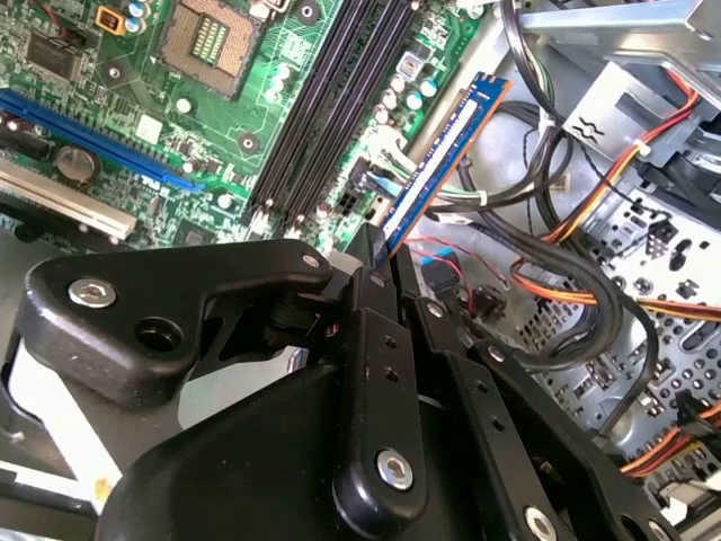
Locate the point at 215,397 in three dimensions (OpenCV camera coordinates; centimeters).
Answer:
(-8.2, 7.3, 25.2)

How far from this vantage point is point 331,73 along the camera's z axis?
0.763 feet

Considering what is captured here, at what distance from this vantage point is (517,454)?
0.251 feet

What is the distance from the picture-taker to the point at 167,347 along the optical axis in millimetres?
72

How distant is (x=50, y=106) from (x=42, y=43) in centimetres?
3.1

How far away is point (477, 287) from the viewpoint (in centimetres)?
29.4

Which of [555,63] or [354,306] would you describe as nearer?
[354,306]

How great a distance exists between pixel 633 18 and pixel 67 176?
27.7 cm

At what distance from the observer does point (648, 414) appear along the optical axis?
8.70 inches

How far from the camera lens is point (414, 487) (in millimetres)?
62

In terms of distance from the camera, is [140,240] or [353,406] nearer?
[353,406]

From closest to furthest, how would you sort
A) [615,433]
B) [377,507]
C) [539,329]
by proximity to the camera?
[377,507]
[615,433]
[539,329]

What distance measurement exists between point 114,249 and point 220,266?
224 mm

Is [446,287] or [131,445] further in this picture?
[446,287]

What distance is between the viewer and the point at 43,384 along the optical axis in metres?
0.068

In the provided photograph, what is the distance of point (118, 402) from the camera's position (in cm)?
6.6

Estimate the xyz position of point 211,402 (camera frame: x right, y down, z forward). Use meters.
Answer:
(-0.083, 0.074, 0.248)

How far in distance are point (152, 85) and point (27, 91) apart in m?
0.066

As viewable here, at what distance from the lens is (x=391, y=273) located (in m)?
0.140

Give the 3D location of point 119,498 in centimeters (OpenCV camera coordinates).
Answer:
(-2.8, 2.7, 5.2)

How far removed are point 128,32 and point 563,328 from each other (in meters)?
0.309

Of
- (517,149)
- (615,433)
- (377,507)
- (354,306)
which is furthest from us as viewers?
(517,149)

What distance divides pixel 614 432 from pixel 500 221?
123 millimetres
